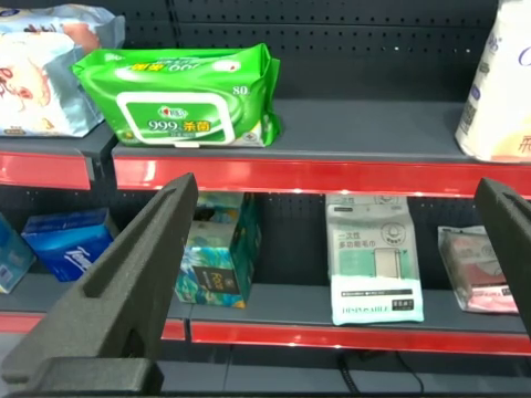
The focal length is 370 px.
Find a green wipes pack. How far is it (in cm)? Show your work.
Position in the image: (180, 97)
Opposite edges: (92, 97), (273, 94)
Size in the image = √((273 − 92)² + (97 − 94)²) = 181 px
True size ≈ 18.3 cm
Distance from the camera = focal length × true size / size in the image = 370 × 18.3 / 181 = 37.4 cm
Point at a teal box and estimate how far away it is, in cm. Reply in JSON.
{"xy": [221, 247], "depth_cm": 58.2}
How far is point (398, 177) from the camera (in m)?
0.424
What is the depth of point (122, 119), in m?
0.391
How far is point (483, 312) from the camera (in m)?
0.716
